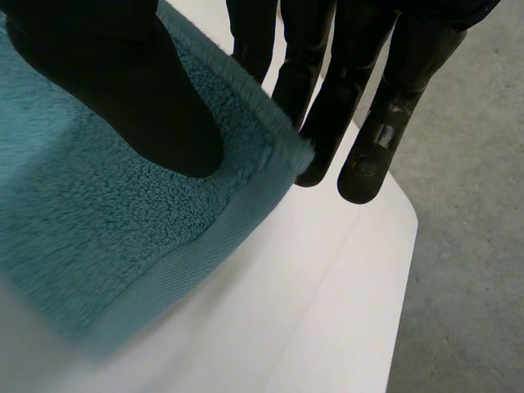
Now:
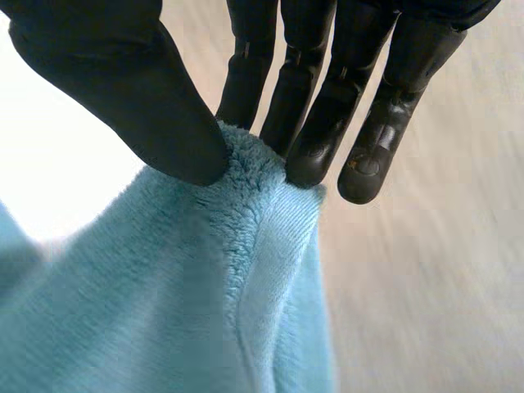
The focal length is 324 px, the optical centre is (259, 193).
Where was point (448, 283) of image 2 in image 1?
out of view
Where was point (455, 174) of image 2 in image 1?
out of view
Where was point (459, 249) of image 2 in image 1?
out of view
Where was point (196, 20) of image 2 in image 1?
out of view
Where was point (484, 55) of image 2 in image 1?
out of view
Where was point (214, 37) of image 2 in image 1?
out of view
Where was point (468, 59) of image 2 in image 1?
out of view
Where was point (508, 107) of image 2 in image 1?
out of view
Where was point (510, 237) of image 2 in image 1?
out of view
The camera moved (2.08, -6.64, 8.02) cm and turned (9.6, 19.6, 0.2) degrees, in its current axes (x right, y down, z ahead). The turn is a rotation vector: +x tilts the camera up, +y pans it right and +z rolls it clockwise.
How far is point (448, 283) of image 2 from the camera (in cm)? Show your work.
Match in image 1: out of view, so can't triangulate
Depth ≈ 59.4 cm
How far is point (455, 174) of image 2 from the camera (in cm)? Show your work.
Match in image 1: out of view, so can't triangulate
Depth ≈ 54.0 cm
